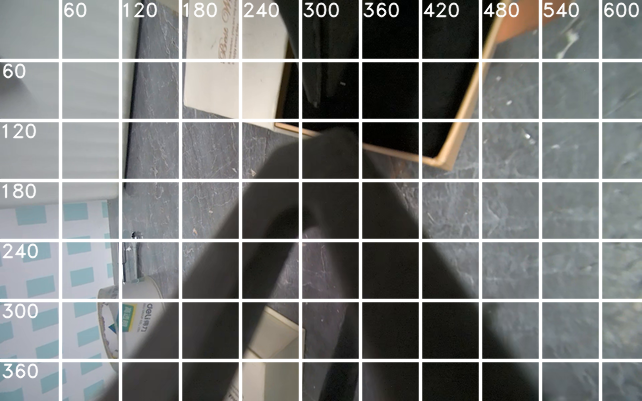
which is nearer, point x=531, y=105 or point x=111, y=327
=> Point x=531, y=105
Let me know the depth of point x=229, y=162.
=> 189 mm
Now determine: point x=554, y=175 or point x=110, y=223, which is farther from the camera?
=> Point x=110, y=223
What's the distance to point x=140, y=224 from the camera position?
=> 330 mm
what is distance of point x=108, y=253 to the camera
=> 459 mm
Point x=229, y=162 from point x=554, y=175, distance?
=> 197 mm
